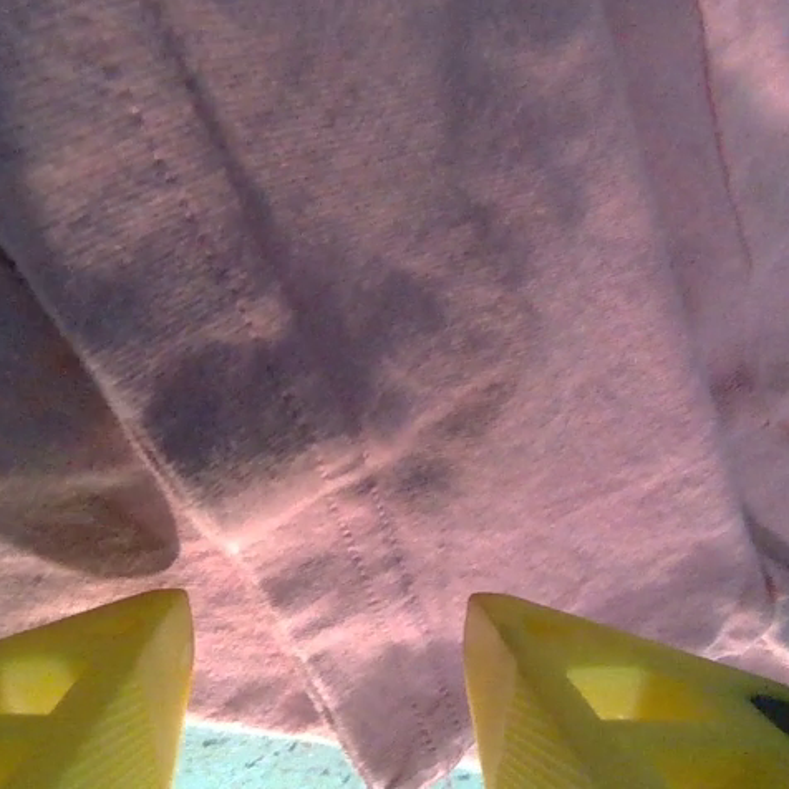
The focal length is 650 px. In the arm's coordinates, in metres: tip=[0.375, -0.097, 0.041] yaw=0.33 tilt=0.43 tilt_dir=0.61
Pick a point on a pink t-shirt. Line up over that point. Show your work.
Pink t-shirt: at (335, 325)
Spot straight below the gripper: (274, 543)
Offset right in the image ~ 0.012 m
Offset up in the image ~ 0.037 m
Image right, in the arm's axes = (cos(yaw), sin(yaw)) = (cos(0.33), sin(0.33)) = (0.946, 0.324)
Image up, in the arm's axes = (-sin(yaw), cos(yaw)) = (-0.324, 0.946)
Move = offset right * image right + offset up * image up = 0.012 * (0.946, 0.324) + 0.037 * (-0.324, 0.946) = (-0.001, 0.039) m
Target = tip + move = (0.375, -0.097) + (-0.001, 0.039) = (0.374, -0.058) m
Distance to move = sqrt((-0.001)**2 + 0.039**2) = 0.039 m
Already lined up (within 0.02 m)? 0.039 >= 0.02, so no
